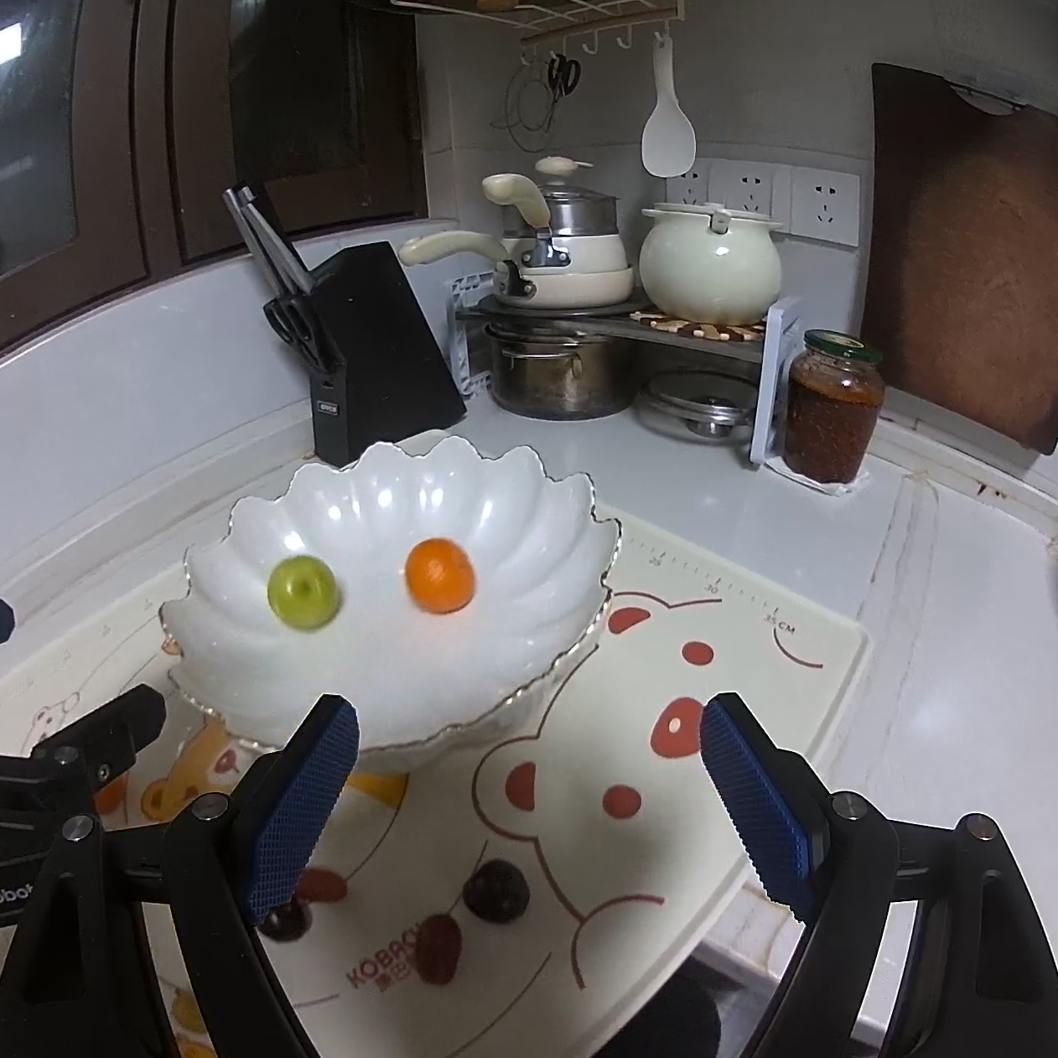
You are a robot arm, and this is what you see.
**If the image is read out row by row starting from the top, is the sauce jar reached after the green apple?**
No

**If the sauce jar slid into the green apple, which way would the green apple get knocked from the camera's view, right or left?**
Left

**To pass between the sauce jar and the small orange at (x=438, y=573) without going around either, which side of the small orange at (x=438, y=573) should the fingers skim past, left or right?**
Right

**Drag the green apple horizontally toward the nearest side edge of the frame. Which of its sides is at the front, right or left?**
Left

